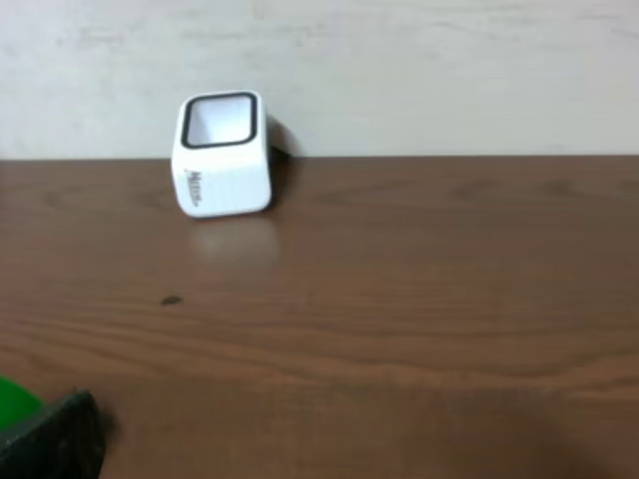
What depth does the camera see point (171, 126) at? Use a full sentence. Seen from the camera, point (171, 126) lies at a depth of 65.2 cm.
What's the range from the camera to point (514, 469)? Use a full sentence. Point (514, 469) sits 26.2 cm from the camera.
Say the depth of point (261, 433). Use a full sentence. Seen from the camera, point (261, 433) lies at a depth of 30.3 cm.
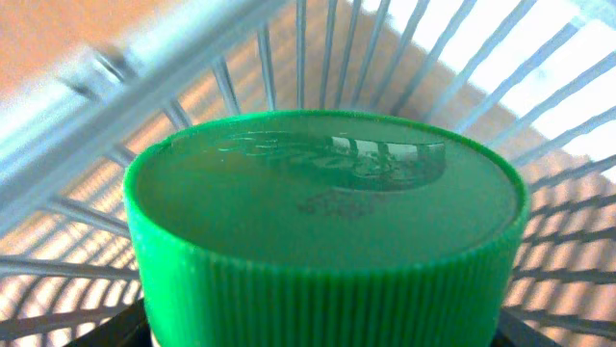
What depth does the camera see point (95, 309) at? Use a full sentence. Seen from the camera, point (95, 309) lies at a depth of 22.5 cm.
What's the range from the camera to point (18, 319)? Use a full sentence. Point (18, 319) sits 16.7 cm from the camera.
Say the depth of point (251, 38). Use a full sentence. Seen from the camera, point (251, 38) lies at a depth of 18.0 cm.
